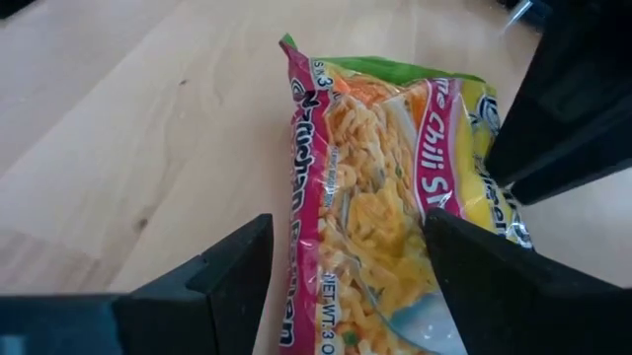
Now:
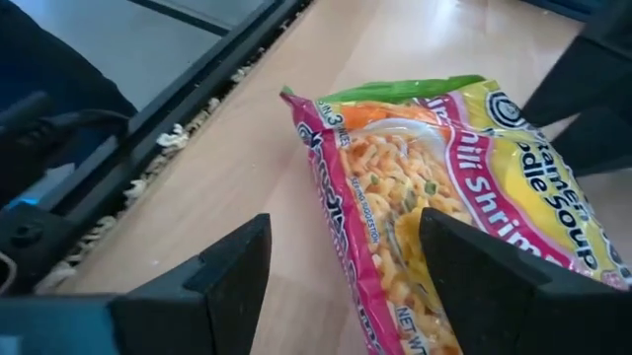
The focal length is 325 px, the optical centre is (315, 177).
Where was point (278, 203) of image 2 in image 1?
[46, 153]
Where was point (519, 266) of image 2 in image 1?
on the gripper
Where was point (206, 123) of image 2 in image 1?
out of view
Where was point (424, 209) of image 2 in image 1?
moved
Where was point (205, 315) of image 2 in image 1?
on the gripper
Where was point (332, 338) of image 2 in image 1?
hidden
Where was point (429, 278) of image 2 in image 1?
moved
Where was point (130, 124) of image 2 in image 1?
out of view
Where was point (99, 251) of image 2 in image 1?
out of view
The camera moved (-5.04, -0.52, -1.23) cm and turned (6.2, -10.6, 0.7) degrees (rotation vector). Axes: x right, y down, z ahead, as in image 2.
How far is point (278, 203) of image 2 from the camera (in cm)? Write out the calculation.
Same point in image 1: (46, 153)
Lens distortion: small
Without the rotation = (46, 153) rotated by (-6.2, 10.6, -0.7) degrees = (135, 192)
Disparity in x = 135 − 278 = -143 px
Pixels from centre = 135 − 315 = -180 px
Depth = (focal length × move right − pixels from centre × move ahead) ÷ disparity = (325 × (-5.04) − (-180) × (-1.23)) ÷ (-143) = (-1638 − 221.4) ÷ (-143) = -1859.4 ÷ (-143) = 13.0 cm
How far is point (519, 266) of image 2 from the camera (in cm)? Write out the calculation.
Same point in image 1: it moves with the camera, so can't triangulate
Estimated depth ≈ 6.8 cm
